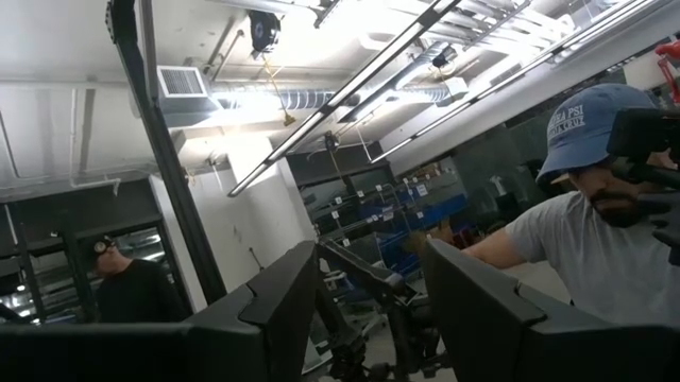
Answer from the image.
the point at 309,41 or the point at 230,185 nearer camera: point at 309,41
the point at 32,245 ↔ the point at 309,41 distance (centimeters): 392
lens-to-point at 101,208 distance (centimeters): 435
